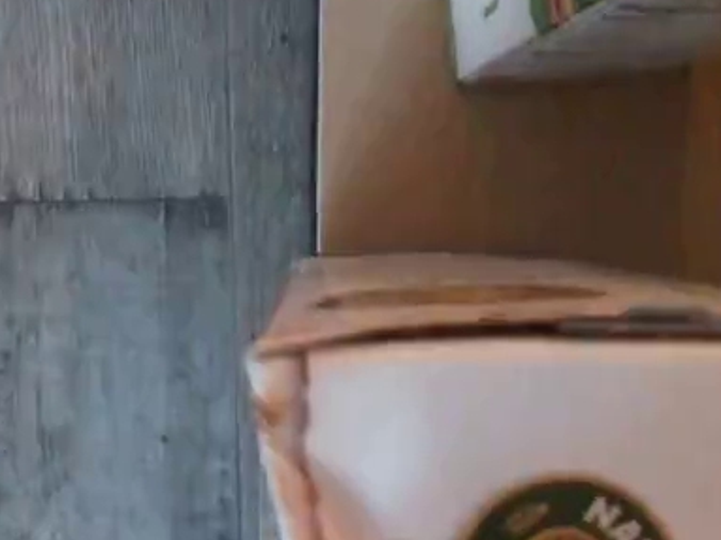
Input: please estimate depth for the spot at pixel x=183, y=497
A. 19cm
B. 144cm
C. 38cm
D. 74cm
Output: C
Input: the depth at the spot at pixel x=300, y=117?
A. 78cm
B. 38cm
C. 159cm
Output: B
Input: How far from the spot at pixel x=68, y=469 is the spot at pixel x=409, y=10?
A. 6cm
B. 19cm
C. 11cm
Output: B
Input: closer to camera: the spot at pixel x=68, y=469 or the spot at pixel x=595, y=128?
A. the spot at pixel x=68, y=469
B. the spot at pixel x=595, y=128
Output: B
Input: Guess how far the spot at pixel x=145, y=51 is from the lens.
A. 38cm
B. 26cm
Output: A
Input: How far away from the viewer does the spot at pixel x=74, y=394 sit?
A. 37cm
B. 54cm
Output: A
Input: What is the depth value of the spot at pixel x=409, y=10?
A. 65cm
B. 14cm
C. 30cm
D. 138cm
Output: C
